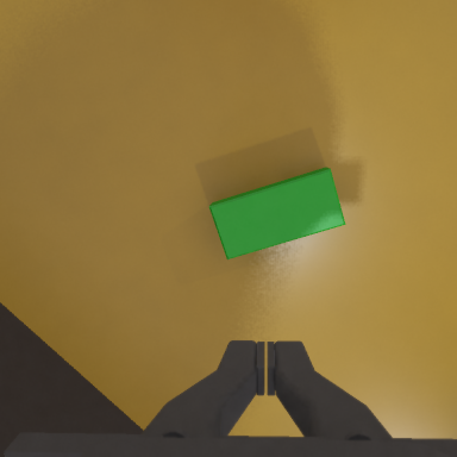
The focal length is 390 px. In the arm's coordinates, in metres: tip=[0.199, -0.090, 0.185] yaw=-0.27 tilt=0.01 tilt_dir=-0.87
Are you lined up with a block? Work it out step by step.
Block: pixel (277, 213)
Spot straight below the gripper: (264, 244)
Offset right in the image: about 0.008 m
Offset up in the image: about 0.024 m
Image right, in the arm's axes = (cos(yaw), sin(yaw)) = (cos(-0.27), sin(-0.27)) = (0.964, -0.267)
Image up, in the arm's axes = (-sin(yaw), cos(yaw)) = (0.267, 0.964)
Move = offset right * image right + offset up * image up = 0.008 * (0.964, -0.267) + 0.024 * (0.267, 0.964) = (0.014, 0.021) m
Target = tip + move = (0.199, -0.090) + (0.014, 0.021) = (0.213, -0.069) m
Distance to move = sqrt(0.014^2 + 0.021^2) = 0.025 m
Lined up (within 0.02 m)? 0.025 >= 0.02, so no
